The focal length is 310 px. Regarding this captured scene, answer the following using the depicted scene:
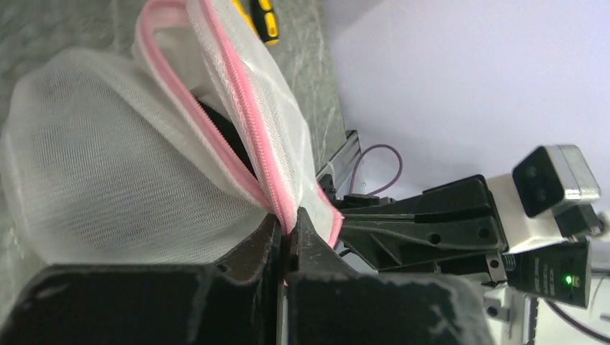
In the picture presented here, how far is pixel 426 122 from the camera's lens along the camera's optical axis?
65.9 cm

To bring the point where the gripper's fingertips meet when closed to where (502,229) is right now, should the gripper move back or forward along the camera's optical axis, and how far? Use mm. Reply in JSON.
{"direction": "forward", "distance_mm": 77}

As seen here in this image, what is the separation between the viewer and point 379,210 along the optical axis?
0.758ft

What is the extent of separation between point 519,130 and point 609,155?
0.146 meters

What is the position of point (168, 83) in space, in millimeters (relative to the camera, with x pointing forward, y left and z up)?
(134, 59, 39)

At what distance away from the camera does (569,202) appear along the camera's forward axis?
0.634ft

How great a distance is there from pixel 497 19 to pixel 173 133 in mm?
595

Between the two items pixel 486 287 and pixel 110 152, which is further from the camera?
pixel 486 287

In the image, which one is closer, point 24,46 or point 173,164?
point 173,164

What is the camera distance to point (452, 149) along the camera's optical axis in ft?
2.168

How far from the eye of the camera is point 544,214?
8.28 inches

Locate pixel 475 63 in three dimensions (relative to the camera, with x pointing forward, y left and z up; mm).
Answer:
(567, -315, 204)

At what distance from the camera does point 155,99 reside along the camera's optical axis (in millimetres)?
149

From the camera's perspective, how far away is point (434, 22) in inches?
22.27

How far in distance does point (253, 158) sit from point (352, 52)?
0.602 metres

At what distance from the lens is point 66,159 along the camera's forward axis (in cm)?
15.5

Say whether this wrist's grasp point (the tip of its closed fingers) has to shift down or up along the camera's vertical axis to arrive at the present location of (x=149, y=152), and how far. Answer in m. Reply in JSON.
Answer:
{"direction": "up", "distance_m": 0.029}

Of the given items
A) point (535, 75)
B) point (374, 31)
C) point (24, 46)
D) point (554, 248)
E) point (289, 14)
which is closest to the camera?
point (24, 46)

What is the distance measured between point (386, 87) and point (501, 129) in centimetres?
23.7

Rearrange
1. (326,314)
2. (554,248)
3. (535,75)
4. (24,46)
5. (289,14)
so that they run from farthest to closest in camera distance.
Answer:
(535,75), (289,14), (554,248), (24,46), (326,314)

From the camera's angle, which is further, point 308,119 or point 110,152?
point 308,119

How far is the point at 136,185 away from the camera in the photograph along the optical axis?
15.0 centimetres

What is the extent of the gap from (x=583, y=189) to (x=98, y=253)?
0.279m

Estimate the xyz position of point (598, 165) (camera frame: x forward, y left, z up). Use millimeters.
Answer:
(559, -534, 16)

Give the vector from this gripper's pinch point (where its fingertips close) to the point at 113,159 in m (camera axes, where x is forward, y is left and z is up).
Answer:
(0.003, 0.088, 0.025)

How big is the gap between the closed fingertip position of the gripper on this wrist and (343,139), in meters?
0.546

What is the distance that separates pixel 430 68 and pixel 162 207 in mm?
596
